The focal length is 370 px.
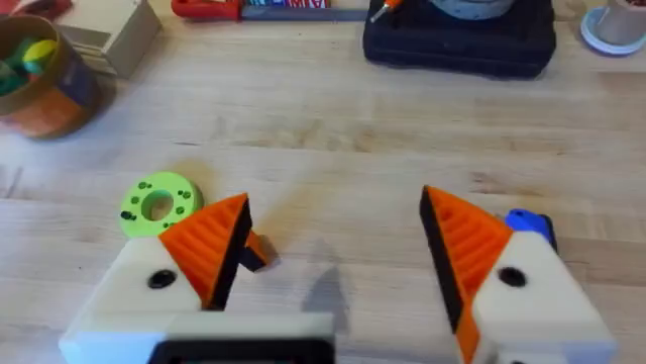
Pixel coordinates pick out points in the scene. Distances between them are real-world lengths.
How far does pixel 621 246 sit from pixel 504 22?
28.3cm

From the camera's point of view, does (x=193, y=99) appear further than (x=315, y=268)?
Yes

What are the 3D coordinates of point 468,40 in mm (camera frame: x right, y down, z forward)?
(171, -164, 446)

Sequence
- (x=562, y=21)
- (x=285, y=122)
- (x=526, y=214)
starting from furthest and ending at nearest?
(x=562, y=21) → (x=285, y=122) → (x=526, y=214)

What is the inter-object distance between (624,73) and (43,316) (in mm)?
752

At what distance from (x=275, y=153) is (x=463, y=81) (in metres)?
0.266

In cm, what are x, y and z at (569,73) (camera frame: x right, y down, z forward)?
(31.8, -13.6, 48.4)

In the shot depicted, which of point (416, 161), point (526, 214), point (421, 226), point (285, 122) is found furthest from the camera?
point (285, 122)

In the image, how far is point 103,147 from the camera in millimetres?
486

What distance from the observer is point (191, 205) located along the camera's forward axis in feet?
1.378

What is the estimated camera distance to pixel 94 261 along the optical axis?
42.1cm

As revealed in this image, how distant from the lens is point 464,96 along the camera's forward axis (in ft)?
1.574

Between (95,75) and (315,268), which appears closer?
(315,268)

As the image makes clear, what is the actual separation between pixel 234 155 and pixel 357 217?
0.175 meters

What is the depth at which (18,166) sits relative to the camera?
1.584ft

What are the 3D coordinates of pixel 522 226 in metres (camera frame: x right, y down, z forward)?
(0.197, 0.051, 0.373)

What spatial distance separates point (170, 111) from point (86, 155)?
12.0cm

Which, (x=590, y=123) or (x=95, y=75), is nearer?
(x=590, y=123)

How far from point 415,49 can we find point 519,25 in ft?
0.406

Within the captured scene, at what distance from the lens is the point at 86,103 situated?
48.6 cm

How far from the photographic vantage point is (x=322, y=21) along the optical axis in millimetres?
553

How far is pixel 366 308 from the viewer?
380 mm

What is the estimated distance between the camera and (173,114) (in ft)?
1.640
